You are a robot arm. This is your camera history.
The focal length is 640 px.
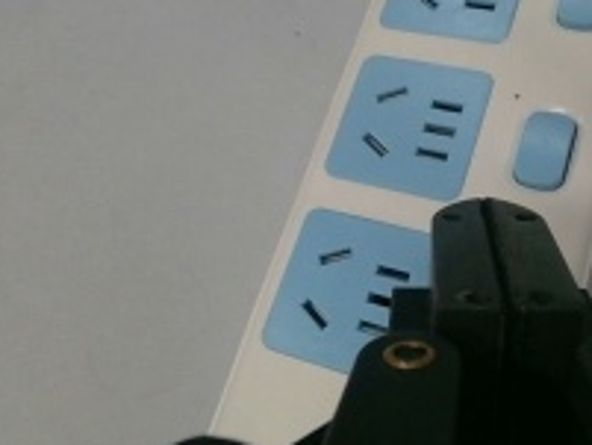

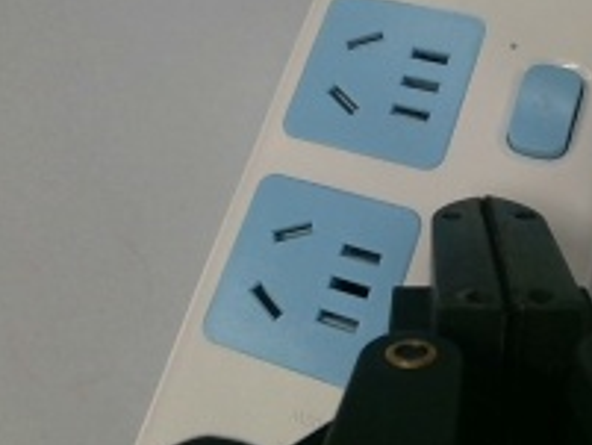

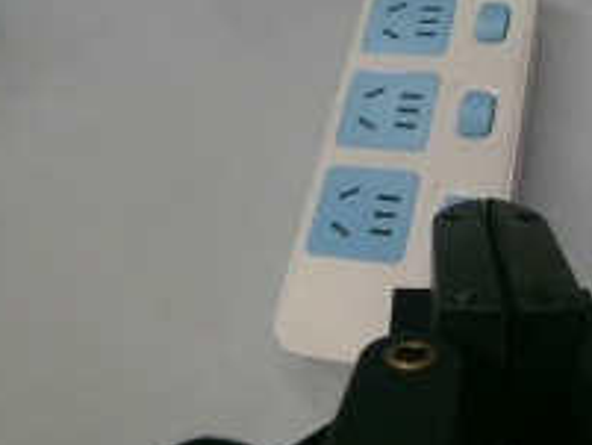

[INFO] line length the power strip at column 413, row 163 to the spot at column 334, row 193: 2.9 cm.
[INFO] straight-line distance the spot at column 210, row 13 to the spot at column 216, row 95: 5.3 cm.
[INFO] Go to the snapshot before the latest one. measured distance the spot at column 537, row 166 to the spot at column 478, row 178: 1.1 cm.
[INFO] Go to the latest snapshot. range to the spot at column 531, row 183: 23.0 cm.
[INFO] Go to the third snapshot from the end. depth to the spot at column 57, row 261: 21.5 cm.
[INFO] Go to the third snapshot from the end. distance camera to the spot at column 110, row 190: 21.6 cm.
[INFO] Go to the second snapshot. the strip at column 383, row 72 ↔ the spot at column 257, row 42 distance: 5.8 cm.
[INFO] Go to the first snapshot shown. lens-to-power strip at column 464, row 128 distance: 14.4 cm.
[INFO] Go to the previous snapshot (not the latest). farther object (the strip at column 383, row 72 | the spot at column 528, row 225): The strip at column 383, row 72.
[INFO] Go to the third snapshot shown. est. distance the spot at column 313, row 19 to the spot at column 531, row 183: 13.5 cm.
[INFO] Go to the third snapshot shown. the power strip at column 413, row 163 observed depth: 21.8 cm.
